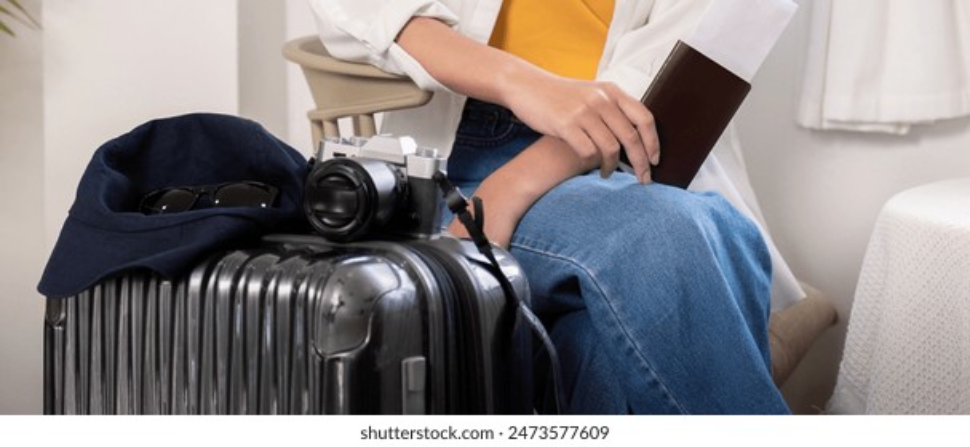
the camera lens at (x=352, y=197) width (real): 0.07 m
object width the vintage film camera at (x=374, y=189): 0.11 m
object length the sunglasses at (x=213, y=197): 0.12 m
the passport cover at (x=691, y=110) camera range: 1.86 m
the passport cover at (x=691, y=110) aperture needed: 0.09 m
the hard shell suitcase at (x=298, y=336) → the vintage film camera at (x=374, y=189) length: 0.15 m
